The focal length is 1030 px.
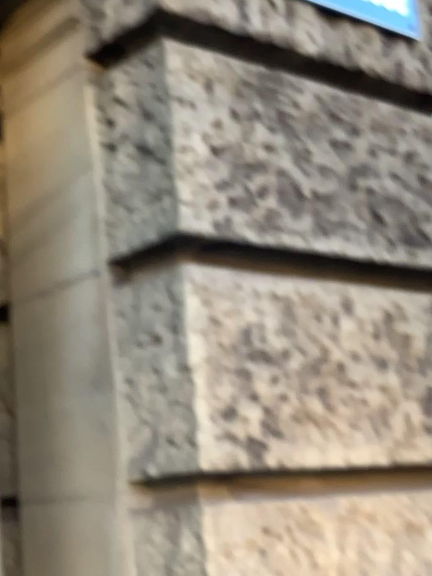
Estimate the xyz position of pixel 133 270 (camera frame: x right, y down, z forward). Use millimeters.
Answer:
(-182, -39, 2273)

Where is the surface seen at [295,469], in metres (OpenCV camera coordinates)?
(0.18, 0.41, 2.32)

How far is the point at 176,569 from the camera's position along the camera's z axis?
2.10 m

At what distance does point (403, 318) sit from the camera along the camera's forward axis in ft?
8.67

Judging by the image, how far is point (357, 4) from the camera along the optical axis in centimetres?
277

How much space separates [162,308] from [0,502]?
0.75 m

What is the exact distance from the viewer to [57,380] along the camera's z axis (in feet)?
7.95

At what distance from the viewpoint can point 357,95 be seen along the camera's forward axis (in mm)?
2728

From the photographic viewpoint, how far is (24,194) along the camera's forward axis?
2603mm

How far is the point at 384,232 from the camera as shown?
8.85 ft

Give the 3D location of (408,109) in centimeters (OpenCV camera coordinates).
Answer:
(52, -49, 288)

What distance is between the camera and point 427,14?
3020mm

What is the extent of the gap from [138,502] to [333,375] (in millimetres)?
553

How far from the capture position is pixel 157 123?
7.52 ft
